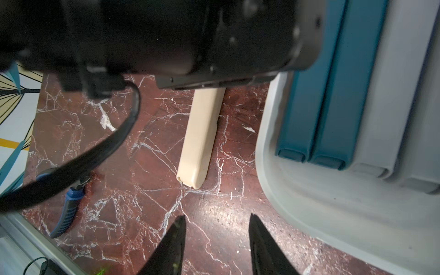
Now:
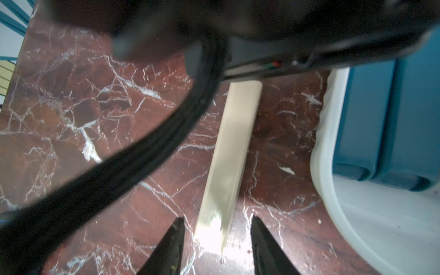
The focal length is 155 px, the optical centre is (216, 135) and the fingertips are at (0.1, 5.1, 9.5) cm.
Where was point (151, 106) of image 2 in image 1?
[149, 84]
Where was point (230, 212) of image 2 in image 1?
[202, 166]
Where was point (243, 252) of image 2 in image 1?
[216, 191]
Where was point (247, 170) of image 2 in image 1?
[220, 131]
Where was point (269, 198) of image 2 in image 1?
[235, 151]
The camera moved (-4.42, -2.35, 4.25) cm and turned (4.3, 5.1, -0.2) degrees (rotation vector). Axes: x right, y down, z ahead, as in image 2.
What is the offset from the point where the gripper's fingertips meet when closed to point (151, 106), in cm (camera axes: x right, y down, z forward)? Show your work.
Match in image 1: (149, 84)
Lens distortion: small
Corrected for the turn = (149, 84) rotated by (-4.3, -5.1, 0.2) degrees = (134, 94)
Shift in x = 134 - 151 = -17 px
Pixels from centre = 134 - 216 = -82 px
Depth = (focal length × move right - pixels from centre × move ahead) / shift = (155 × (-4.42) - (-82) × 4.25) / (-17) = (-685.1 - (-348.5)) / (-17) = -336.6 / (-17) = 19.8 cm
Right of the camera ≈ -8.3 cm
Down from the camera ≈ -3.5 cm
From the fingertips = (right, down, depth) - fingertips = (-8.3, -3.5, 19.8) - (0.1, 5.1, 9.5) = (-8.4, -8.6, 10.3) cm
Is that point where the fingertips would close? no
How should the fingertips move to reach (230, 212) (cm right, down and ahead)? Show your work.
Match in image 1: (202, 166)
Lens distortion: small
Corrected for the turn = (202, 166) rotated by (-4.3, -5.1, 0.2) degrees = (187, 179)
Shift in x = 187 - 230 = -43 px
Pixels from centre = 187 - 216 = -29 px
Depth = (focal length × move right - pixels from centre × move ahead) / shift = (155 × (-4.42) - (-29) × 4.25) / (-43) = (-685.1 - (-123.25)) / (-43) = -561.85 / (-43) = 13.1 cm
Right of the camera ≈ 1.2 cm
Down from the camera ≈ 6.1 cm
From the fingertips = (right, down, depth) - fingertips = (1.2, 6.1, 13.1) - (0.1, 5.1, 9.5) = (1.1, 1.0, 3.6) cm
Is that point where the fingertips would close? no
